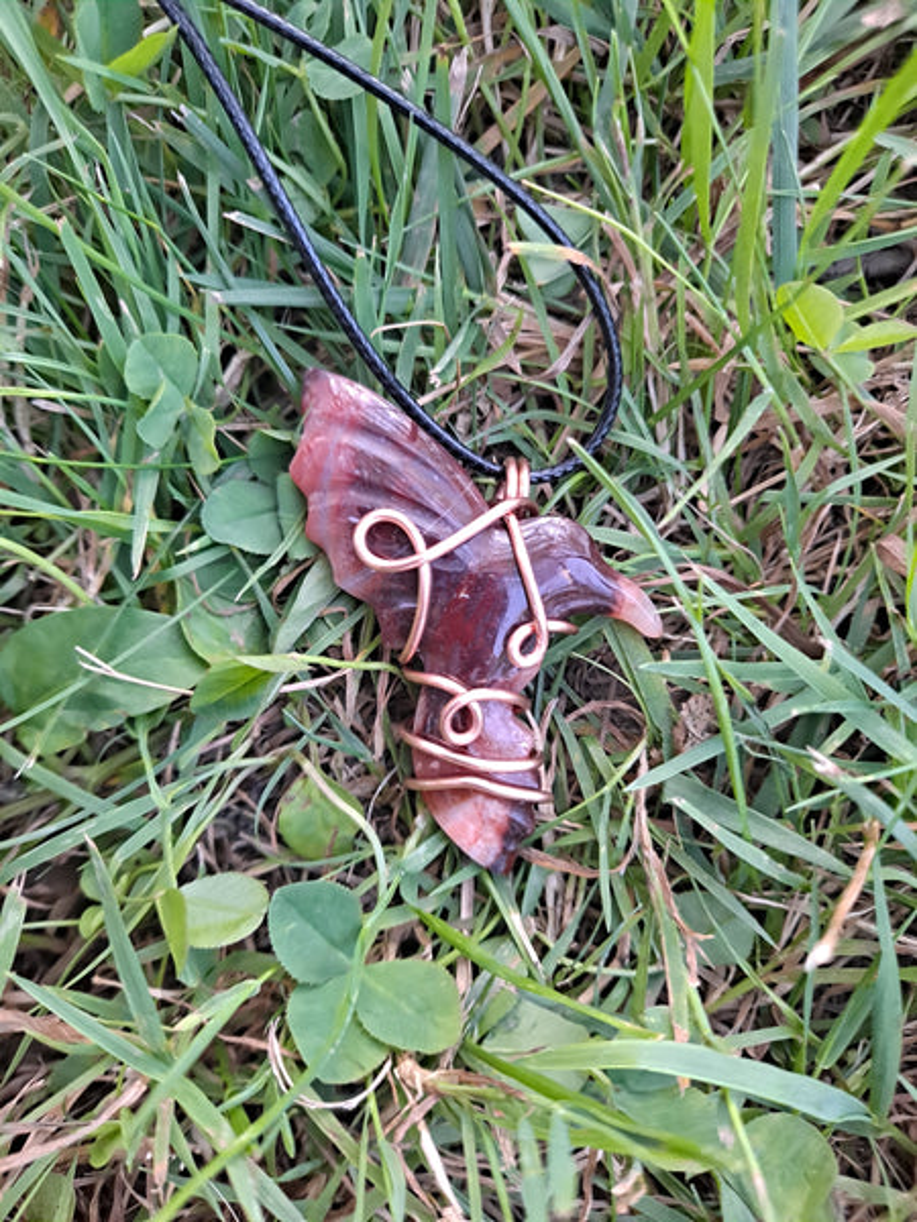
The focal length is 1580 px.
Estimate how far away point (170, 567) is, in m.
0.163
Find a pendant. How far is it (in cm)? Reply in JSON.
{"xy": [453, 601], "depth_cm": 16.3}
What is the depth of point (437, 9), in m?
0.166
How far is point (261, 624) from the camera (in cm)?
16.6
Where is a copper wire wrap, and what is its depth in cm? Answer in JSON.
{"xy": [516, 650], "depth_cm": 16.1}
